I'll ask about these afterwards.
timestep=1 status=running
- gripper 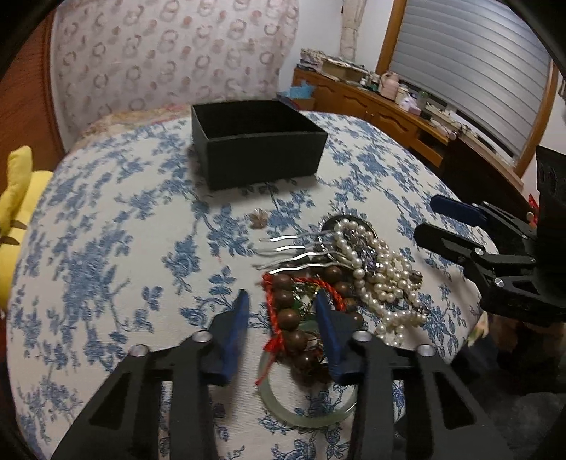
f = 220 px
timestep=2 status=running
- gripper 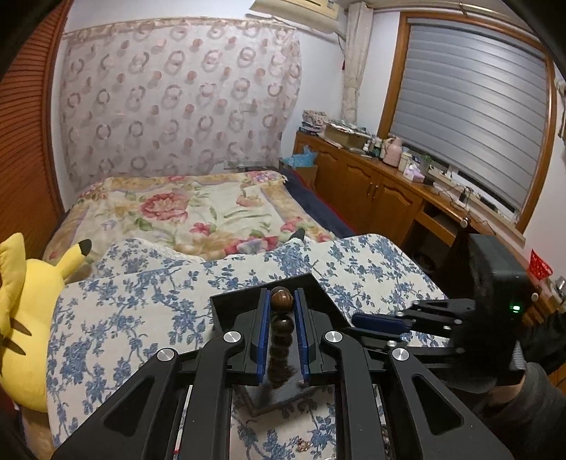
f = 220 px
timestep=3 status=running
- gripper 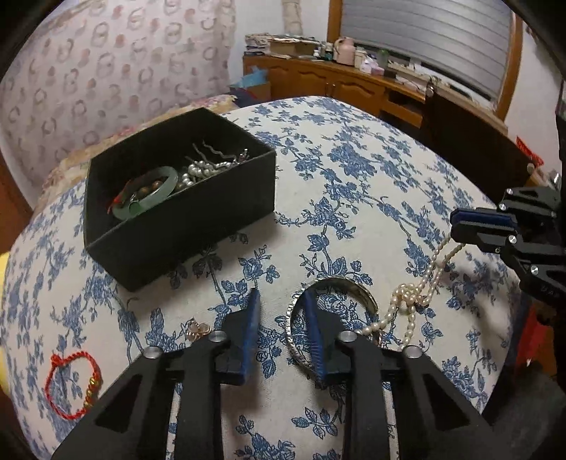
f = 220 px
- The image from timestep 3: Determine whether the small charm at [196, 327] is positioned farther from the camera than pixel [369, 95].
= No.
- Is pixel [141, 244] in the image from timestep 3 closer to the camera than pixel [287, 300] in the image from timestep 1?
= Yes.
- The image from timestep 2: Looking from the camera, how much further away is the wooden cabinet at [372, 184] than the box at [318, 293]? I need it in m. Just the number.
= 1.205
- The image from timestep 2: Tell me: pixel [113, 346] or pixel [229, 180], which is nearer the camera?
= pixel [113, 346]
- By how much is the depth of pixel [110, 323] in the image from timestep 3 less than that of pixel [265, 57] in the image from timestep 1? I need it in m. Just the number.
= 1.440
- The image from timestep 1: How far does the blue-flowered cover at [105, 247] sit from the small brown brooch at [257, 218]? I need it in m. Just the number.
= 0.142
